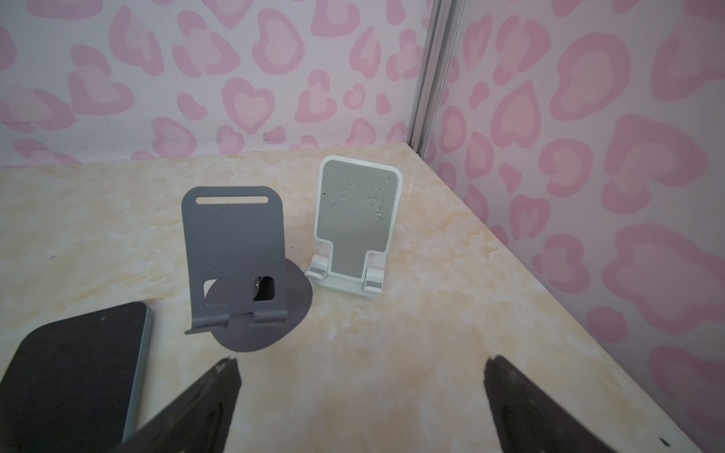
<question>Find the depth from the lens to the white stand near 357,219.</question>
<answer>Around 8.1 in.</answer>
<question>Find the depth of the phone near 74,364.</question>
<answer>Around 6.4 in.</answer>
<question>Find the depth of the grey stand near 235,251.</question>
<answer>Around 6.3 in.</answer>
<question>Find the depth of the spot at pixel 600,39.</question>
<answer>Around 9.4 in.</answer>
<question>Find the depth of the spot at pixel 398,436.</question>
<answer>Around 6.2 in.</answer>
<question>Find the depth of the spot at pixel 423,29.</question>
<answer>Around 15.8 in.</answer>
